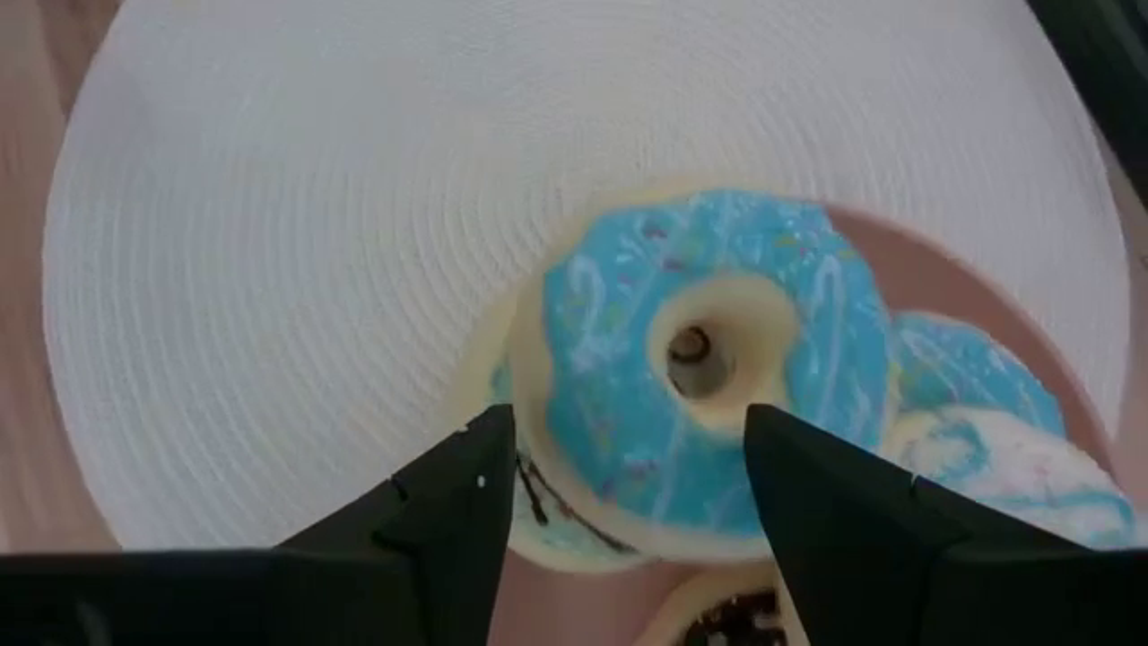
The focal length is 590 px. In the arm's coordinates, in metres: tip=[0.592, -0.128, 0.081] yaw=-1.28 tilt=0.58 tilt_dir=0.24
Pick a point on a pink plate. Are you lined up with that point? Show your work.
Pink plate: at (978, 286)
Going straight down, the gripper lands at: (631, 426)
Error right in the picture ≈ 0.127 m
Error up in the picture ≈ 0.050 m
Picture right, in the arm's axes = (cos(yaw), sin(yaw)) = (cos(-1.28), sin(-1.28)) = (0.287, -0.958)
Picture up, in the arm's axes = (-sin(yaw), cos(yaw)) = (0.958, 0.287)
Move = error right * picture right + error up * picture up = 0.127 * (0.287, -0.958) + 0.050 * (0.958, 0.287) = (0.084, -0.107) m
Goal = tip + move = (0.592, -0.128) + (0.084, -0.107) = (0.676, -0.235) m
Distance to move = sqrt(0.084^2 + (-0.107)^2) = 0.136 m
Lined up (within 0.02 m)? 0.136 >= 0.02, so no
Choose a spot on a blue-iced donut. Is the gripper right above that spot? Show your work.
Blue-iced donut: at (720, 359)
Going straight down, the gripper lands at: (631, 426)
Error right in the picture ≈ 0.022 m
Error up in the picture ≈ 0.015 m
Picture right, in the arm's axes = (cos(yaw), sin(yaw)) = (cos(-1.28), sin(-1.28)) = (0.287, -0.958)
Picture up, in the arm's axes = (-sin(yaw), cos(yaw)) = (0.958, 0.287)
Move = error right * picture right + error up * picture up = 0.022 * (0.287, -0.958) + 0.015 * (0.958, 0.287) = (0.021, -0.017) m
Goal = tip + move = (0.592, -0.128) + (0.021, -0.017) = (0.613, -0.145) m
Distance to move = sqrt(0.021^2 + (-0.017)^2) = 0.027 m
Lined up (within 0.02 m)? 0.027 >= 0.02, so no
